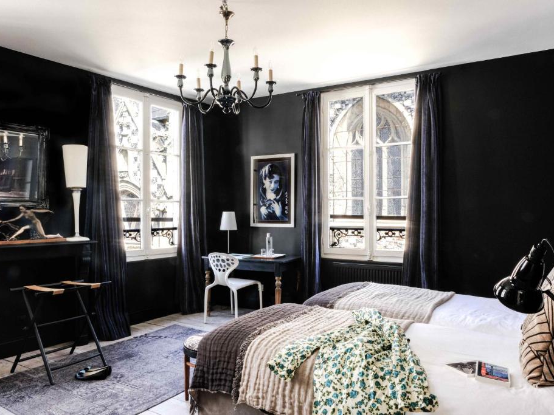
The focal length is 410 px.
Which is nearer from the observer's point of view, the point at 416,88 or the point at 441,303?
the point at 441,303

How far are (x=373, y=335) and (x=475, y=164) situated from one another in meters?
3.06

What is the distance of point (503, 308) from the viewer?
2845 millimetres

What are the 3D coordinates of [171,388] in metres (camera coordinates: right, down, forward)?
(-0.81, 1.38, 3.09)

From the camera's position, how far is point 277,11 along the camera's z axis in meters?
3.13

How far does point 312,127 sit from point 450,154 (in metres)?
1.66

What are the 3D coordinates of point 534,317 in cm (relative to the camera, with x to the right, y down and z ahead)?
(115, 49, 182)

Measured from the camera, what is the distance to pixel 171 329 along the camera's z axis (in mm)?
4652

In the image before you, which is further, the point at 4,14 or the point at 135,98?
the point at 135,98

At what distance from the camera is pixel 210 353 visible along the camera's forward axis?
7.48ft

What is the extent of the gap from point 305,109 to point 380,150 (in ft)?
3.59

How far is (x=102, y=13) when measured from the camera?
3137mm

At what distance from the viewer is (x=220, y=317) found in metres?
5.16

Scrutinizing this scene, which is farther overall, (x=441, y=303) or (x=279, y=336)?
(x=441, y=303)

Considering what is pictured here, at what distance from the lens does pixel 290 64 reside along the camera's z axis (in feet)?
14.3

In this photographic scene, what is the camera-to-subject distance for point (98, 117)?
14.5 feet

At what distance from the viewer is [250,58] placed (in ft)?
13.6

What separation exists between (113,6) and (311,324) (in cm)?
269

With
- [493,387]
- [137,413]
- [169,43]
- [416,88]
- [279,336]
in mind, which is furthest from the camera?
[416,88]

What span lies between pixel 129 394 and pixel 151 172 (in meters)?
2.87

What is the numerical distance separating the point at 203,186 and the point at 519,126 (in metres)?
3.80

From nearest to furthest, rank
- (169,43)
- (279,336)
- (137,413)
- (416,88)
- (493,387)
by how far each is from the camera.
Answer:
(493,387), (279,336), (137,413), (169,43), (416,88)

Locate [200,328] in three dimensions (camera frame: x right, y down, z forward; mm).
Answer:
(-876, 1394, 4678)
